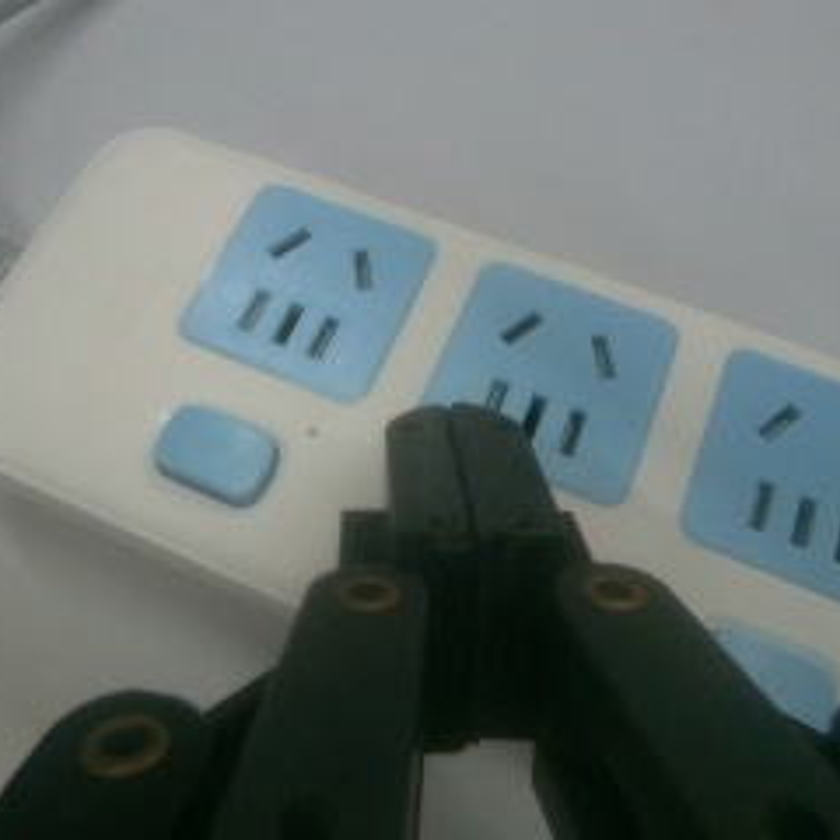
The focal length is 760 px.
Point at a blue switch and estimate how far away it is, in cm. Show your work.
Position in the image: (215, 449)
Endpoints: (163, 427), (266, 479)
Size in pixels = √((266 - 163)² + (479 - 427)²) = 115 px
Real size ≈ 1.8 cm
Distance = focal length × real size / size in pixels = 760 × 1.8 / 115 = 11.9 cm
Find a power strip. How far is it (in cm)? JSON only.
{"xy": [236, 309], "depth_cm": 12.7}
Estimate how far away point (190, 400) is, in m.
0.121
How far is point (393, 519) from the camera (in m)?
0.078
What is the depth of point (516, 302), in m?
0.126
